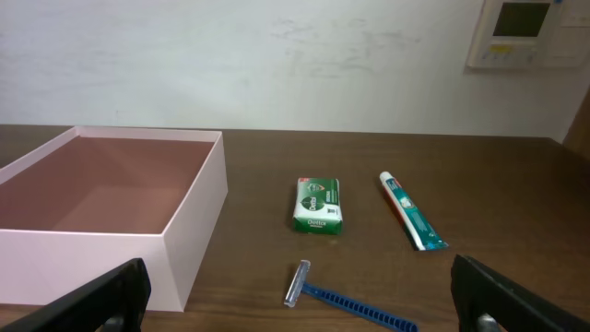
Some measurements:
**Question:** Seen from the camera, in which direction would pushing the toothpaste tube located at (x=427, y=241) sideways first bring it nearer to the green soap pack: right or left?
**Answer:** left

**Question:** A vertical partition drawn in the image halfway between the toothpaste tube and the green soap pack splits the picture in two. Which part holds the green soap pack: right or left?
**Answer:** left

